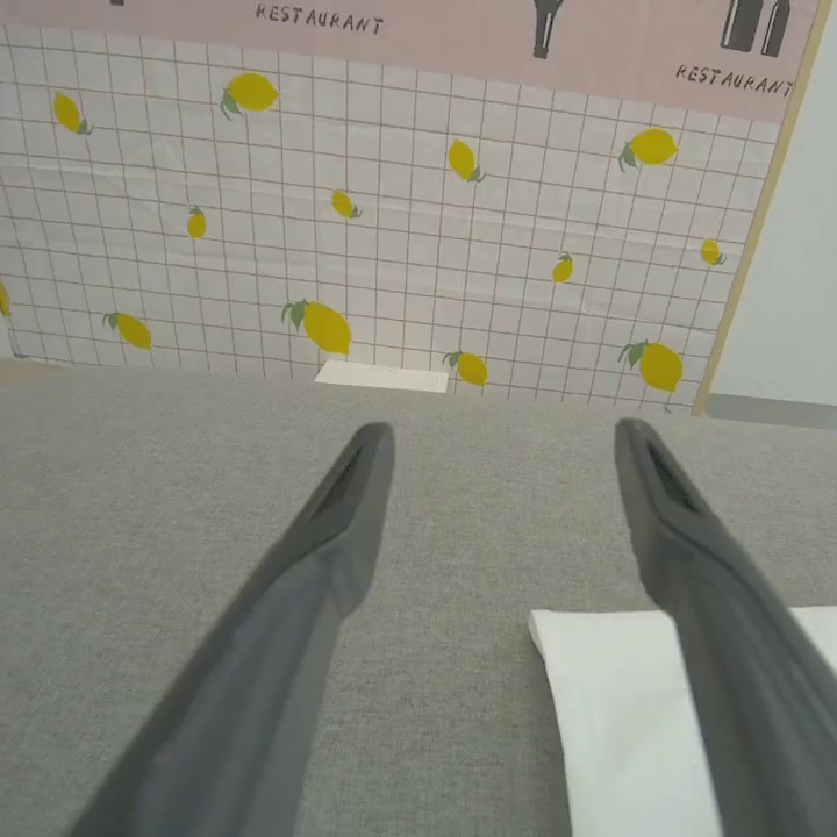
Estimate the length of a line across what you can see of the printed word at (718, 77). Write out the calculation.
True size ≈ 17.0 cm
Opposite edges: (677, 71), (791, 88)
Size in pixels = √((791 - 677)² + (88 - 71)²) = 115 px
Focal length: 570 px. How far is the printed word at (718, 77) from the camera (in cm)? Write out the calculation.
Depth = focal length × true size / size in pixels = 570 × 17.0 / 115 = 84.3 cm
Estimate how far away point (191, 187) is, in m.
0.886
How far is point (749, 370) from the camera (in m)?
1.212
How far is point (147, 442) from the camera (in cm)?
39.1
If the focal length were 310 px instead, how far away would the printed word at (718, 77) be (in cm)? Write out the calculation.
Depth = focal length × true size / size in pixels = 310 × 17.0 / 115 = 45.8 cm
